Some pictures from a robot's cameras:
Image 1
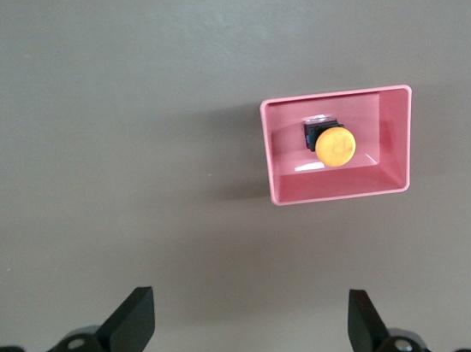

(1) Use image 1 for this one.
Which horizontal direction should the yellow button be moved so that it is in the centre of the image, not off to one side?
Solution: Left
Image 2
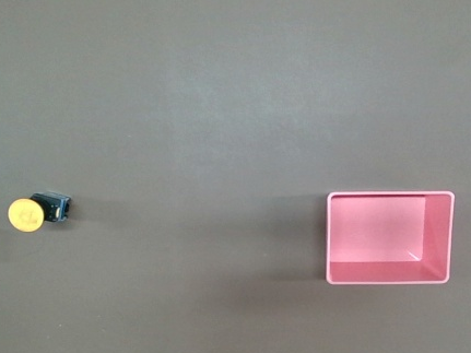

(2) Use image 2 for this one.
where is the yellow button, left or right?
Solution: Left
